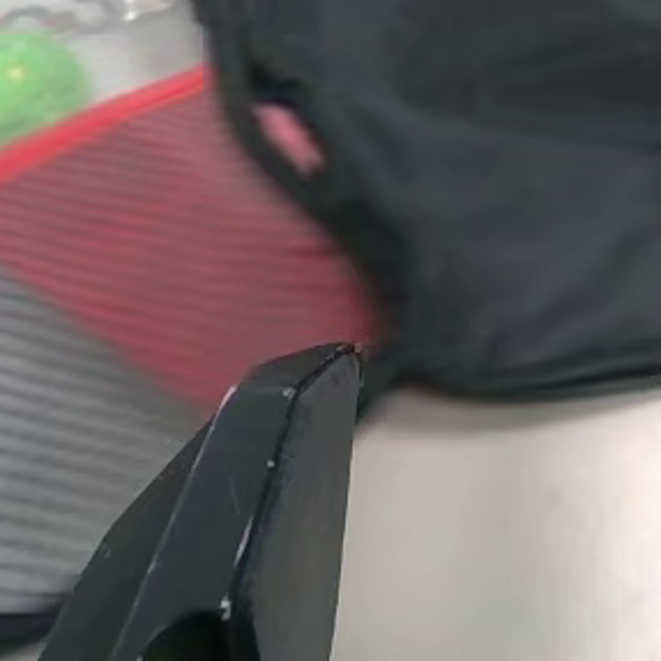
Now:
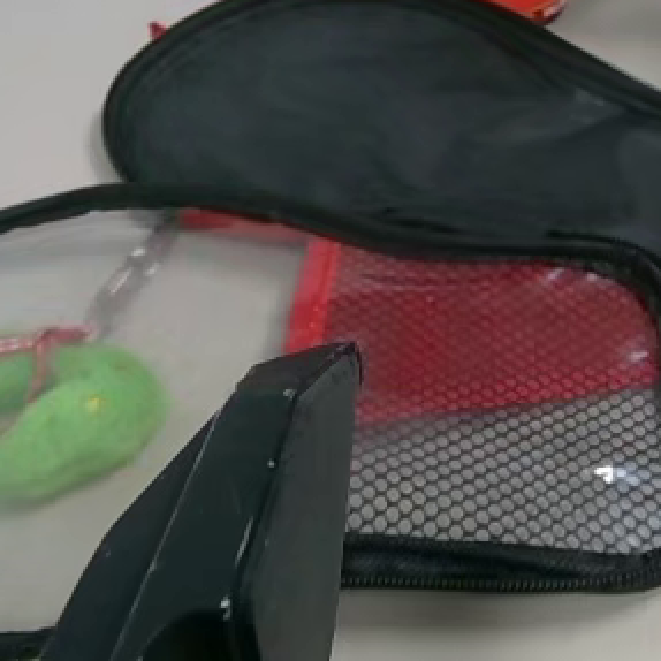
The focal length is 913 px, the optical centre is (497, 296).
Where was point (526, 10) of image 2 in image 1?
out of view
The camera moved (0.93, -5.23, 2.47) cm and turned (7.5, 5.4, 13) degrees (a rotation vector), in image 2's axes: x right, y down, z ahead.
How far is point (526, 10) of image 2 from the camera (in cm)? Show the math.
In image 1: out of view, so can't triangulate
Depth ≈ 42.9 cm
